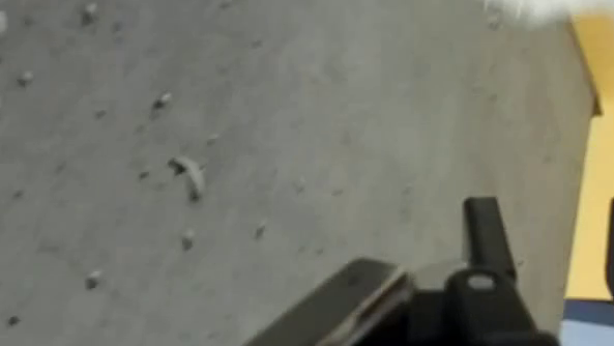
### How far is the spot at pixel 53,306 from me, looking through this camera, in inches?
10.0 inches

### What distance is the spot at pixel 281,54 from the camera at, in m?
0.345 metres

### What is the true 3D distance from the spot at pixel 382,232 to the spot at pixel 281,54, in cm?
11.2 centimetres

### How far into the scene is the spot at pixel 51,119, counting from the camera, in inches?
10.0 inches

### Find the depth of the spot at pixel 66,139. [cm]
25.9 centimetres

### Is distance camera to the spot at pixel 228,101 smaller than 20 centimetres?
No

